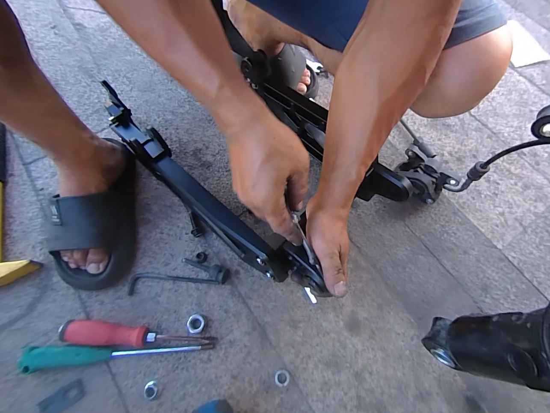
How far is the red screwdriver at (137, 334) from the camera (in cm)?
39.5
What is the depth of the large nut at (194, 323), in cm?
41.3
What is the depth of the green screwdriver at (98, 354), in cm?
39.3
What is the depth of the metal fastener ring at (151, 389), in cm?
38.4
